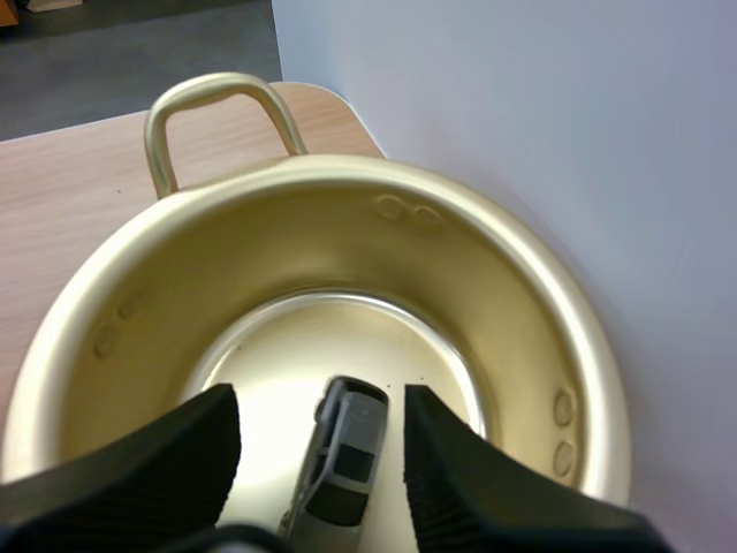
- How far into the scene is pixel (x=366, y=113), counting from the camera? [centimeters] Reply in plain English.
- Approximately 27.7 cm.
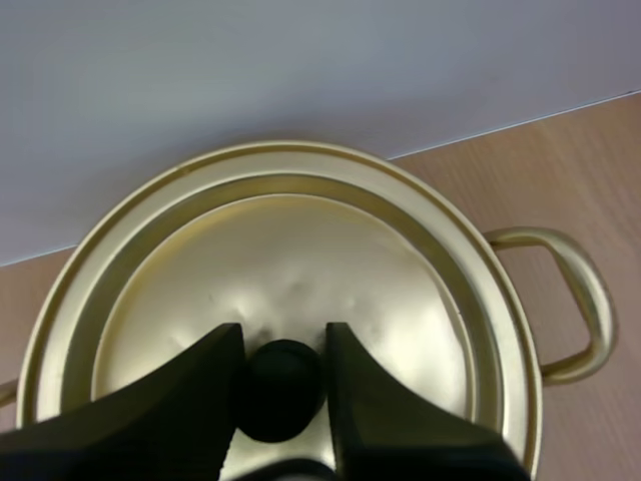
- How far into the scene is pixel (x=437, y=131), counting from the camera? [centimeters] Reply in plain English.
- Approximately 20.4 cm.
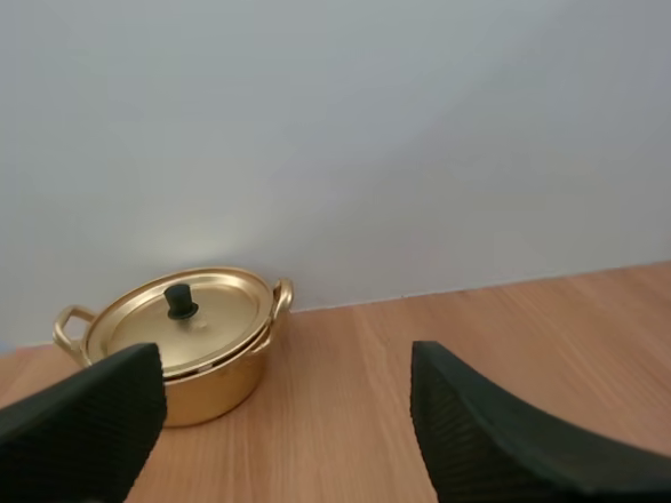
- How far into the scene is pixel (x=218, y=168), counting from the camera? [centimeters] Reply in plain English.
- Approximately 44.1 cm.
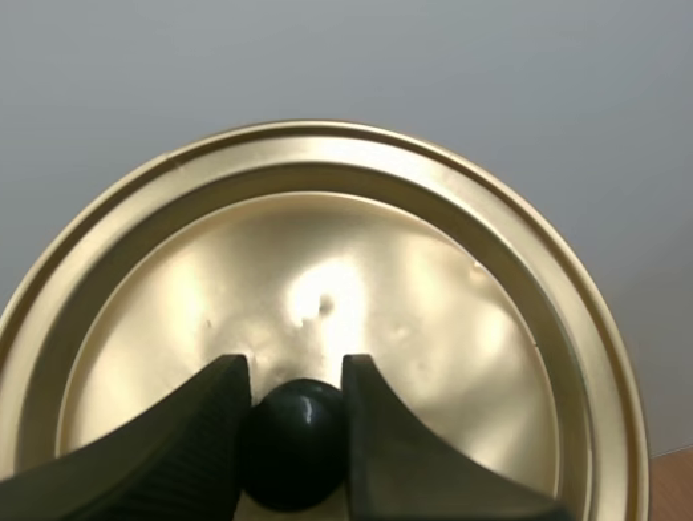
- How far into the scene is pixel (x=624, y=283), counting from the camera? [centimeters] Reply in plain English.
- Approximately 49.5 cm.
